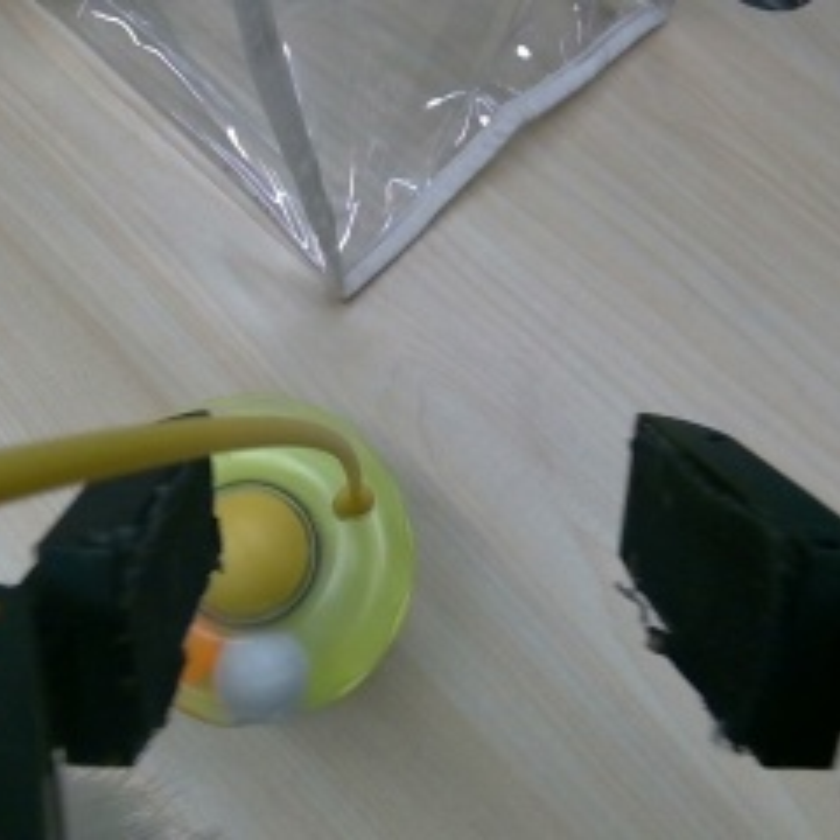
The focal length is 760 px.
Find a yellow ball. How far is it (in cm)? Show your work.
Pixel: (257, 586)
Endpoints: (254, 620), (269, 492)
Apparent span = sqrt((269 - 254)^2 + (620 - 492)^2) = 129 px
Physical span ≈ 3.2 cm
Distance from the camera = focal length * physical span / apparent span = 760 * 3.2 / 129 = 18.9 cm
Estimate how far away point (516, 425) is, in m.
0.266
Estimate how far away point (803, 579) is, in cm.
6.9
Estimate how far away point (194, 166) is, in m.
0.298
